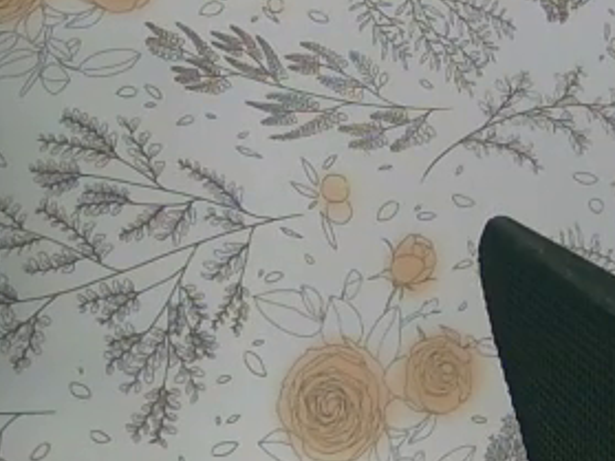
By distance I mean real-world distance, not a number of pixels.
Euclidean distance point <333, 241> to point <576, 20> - 14 cm
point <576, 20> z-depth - 35 cm
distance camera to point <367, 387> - 30 cm
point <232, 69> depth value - 29 cm
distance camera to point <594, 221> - 34 cm
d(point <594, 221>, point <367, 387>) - 11 cm
